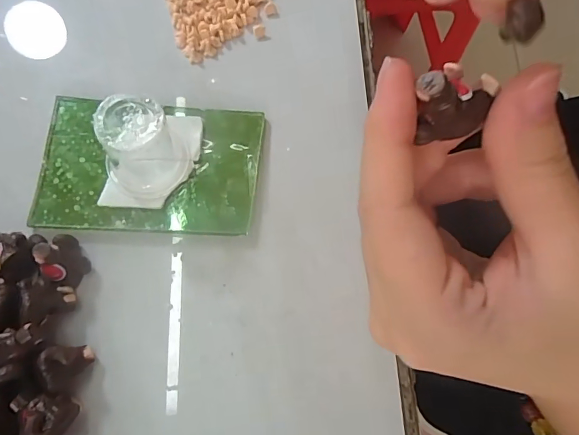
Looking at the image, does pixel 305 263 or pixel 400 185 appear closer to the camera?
pixel 400 185

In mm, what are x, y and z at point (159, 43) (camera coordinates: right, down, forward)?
(-87, -117, 272)

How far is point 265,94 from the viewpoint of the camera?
0.721ft

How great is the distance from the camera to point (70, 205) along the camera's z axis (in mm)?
184

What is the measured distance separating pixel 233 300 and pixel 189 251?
0.099 feet

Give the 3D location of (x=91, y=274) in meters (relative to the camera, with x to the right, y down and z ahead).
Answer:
(-0.089, 0.025, 0.180)

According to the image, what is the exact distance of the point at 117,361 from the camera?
6.75 inches

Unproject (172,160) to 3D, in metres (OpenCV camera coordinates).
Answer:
(-0.055, -0.027, 0.193)

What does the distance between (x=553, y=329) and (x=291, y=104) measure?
15.1 centimetres

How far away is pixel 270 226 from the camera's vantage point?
0.641 feet

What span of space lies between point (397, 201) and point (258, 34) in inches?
6.06

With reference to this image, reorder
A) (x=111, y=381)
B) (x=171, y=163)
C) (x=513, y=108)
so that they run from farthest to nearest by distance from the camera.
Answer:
(x=171, y=163) > (x=111, y=381) > (x=513, y=108)

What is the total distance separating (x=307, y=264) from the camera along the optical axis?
0.629 feet

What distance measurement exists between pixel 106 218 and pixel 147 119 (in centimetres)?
5.4

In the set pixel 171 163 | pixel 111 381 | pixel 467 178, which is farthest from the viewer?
pixel 171 163

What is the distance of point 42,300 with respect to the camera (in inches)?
6.33

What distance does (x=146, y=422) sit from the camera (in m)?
0.166

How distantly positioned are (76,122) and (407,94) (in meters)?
0.160

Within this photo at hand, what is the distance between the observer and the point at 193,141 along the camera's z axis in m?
0.198

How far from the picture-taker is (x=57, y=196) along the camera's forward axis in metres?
0.184

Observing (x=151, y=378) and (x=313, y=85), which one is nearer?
(x=151, y=378)

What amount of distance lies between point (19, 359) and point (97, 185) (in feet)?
0.263

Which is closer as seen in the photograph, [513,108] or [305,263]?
[513,108]
